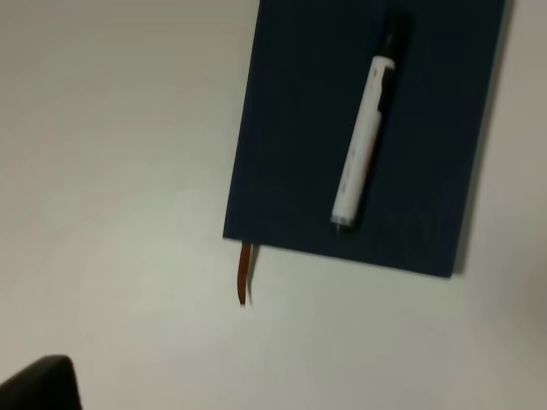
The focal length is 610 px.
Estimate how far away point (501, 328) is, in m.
0.393
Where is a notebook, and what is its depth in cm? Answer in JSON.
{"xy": [297, 150], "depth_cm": 39.1}
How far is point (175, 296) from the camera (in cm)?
42.4
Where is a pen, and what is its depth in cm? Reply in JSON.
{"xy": [362, 145], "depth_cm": 36.9}
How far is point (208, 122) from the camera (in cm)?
41.3
